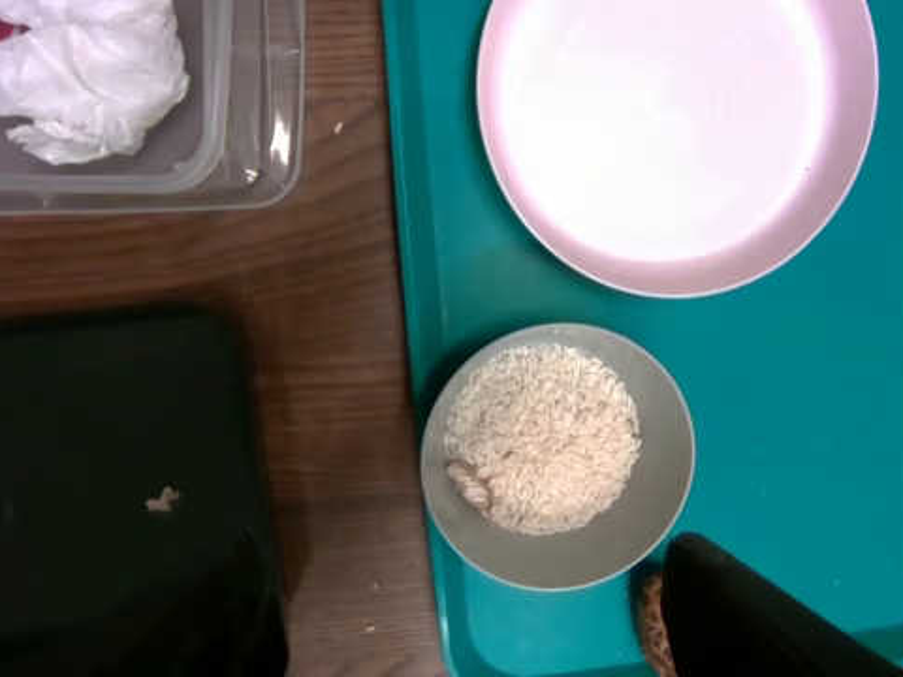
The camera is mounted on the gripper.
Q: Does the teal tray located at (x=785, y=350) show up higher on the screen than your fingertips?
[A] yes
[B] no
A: [A] yes
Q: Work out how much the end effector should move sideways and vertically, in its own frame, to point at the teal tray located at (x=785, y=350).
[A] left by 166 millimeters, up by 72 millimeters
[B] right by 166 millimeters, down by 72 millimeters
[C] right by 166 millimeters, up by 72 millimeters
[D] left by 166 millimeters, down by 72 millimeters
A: [B] right by 166 millimeters, down by 72 millimeters
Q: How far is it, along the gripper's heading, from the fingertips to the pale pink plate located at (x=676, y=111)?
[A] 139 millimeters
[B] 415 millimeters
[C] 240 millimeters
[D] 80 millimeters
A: [C] 240 millimeters
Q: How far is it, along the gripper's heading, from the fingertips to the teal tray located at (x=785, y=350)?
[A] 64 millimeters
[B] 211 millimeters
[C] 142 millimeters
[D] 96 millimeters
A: [B] 211 millimeters
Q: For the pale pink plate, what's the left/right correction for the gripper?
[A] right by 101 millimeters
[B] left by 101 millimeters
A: [A] right by 101 millimeters
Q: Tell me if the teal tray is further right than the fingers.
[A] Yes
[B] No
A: [A] Yes
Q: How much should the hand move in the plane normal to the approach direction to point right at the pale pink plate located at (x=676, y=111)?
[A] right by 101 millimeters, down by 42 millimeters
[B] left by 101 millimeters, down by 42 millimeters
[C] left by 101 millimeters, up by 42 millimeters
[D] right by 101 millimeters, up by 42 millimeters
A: [D] right by 101 millimeters, up by 42 millimeters
